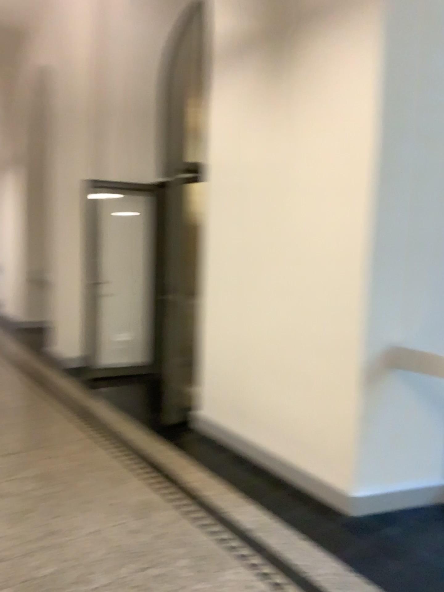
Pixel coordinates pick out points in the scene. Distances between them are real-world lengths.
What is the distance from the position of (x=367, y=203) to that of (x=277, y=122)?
906 mm

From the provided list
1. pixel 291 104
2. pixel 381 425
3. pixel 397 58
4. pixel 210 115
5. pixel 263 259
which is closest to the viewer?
pixel 397 58

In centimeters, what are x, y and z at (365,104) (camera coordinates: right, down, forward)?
(75, -100, 261)

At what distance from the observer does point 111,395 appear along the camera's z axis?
468cm

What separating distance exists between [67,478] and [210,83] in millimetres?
2950

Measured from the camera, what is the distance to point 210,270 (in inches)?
150

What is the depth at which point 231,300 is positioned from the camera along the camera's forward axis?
3.60m

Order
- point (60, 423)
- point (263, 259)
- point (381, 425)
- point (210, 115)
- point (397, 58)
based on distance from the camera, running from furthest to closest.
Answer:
point (60, 423) > point (210, 115) > point (263, 259) > point (381, 425) > point (397, 58)

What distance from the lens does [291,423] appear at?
3.11 meters

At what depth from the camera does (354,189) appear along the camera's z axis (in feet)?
8.80

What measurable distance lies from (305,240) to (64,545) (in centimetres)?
207

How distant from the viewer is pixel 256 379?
3.38 meters

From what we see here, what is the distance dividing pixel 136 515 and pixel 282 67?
2.77m

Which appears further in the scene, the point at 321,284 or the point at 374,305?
the point at 321,284

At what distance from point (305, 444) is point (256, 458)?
47 cm

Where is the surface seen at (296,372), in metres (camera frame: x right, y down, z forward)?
(0.45, 0.48, 3.07)

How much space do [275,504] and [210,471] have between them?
56 cm

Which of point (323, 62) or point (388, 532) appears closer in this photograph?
point (388, 532)

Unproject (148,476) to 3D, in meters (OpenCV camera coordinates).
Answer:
(-0.47, 1.15, 3.12)

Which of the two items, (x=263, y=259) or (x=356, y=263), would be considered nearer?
(x=356, y=263)

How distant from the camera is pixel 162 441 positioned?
372cm

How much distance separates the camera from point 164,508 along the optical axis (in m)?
2.73

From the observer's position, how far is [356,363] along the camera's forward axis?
2.72m
